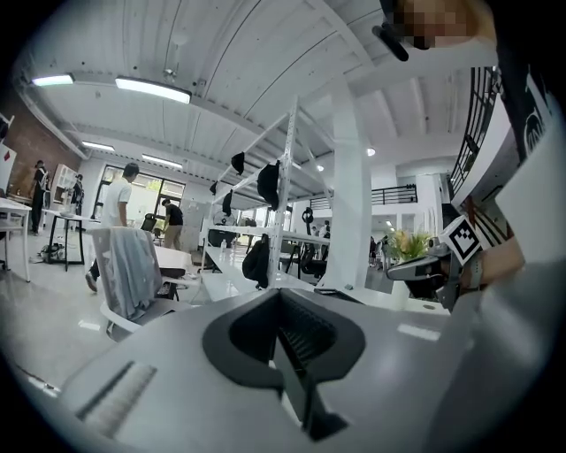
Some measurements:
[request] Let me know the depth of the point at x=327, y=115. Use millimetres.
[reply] Around 1719 mm.
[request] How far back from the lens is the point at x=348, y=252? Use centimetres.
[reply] The depth is 78.6 cm.
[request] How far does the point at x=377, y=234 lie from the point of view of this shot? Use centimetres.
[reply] The camera is 550.7 cm from the point at x=377, y=234.
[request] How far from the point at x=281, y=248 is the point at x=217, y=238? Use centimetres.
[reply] About 148.4 cm apart.
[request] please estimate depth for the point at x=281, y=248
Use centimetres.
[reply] Maybe 170.7 cm.
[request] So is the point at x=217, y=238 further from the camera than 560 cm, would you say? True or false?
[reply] False.
